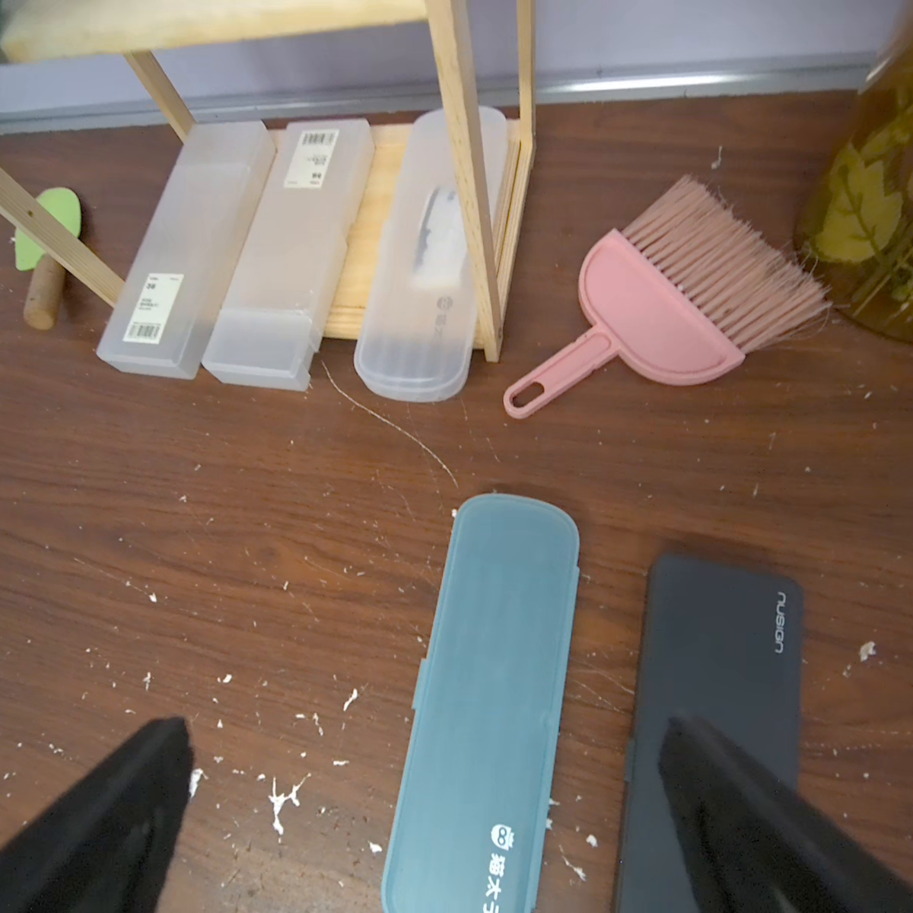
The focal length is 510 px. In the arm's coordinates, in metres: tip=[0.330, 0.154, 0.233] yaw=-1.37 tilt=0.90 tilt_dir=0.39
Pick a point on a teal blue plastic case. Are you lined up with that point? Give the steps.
Teal blue plastic case: at (466, 850)
Spot straight below the gripper: (487, 721)
Error right in the picture ≈ -0.014 m
Error up in the picture ≈ -0.055 m
Picture right, in the arm's axes = (cos(yaw), sin(yaw)) = (cos(-1.37), sin(-1.37)) = (0.199, -0.980)
Picture up, in the arm's axes = (-sin(yaw), cos(yaw)) = (0.980, 0.199)
Move = error right × picture right + error up × picture up = -0.014 × (0.199, -0.980) + (-0.055) × (0.980, 0.199) = (-0.057, 0.003) m
Goal = tip + move = (0.330, 0.154) + (-0.057, 0.003) = (0.273, 0.157) m
Distance to move = √((-0.057)² + 0.003²) = 0.057 m
Lined up (within 0.02 m)? 0.057 ≥ 0.02, so no
